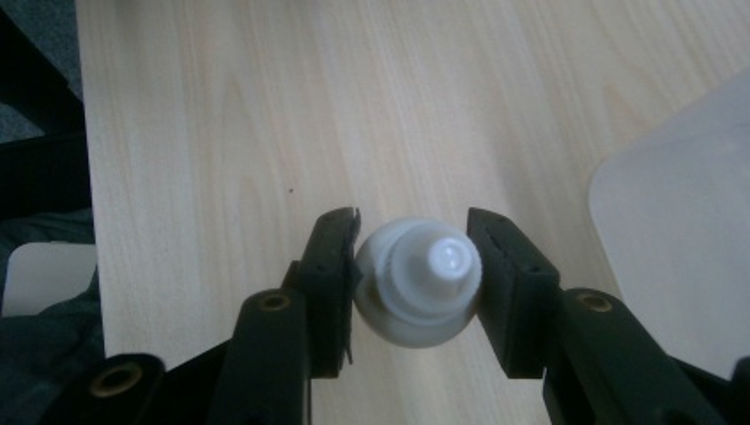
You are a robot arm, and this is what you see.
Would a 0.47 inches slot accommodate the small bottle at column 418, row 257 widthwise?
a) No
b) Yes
a
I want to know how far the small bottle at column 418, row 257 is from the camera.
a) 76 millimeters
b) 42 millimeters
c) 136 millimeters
a
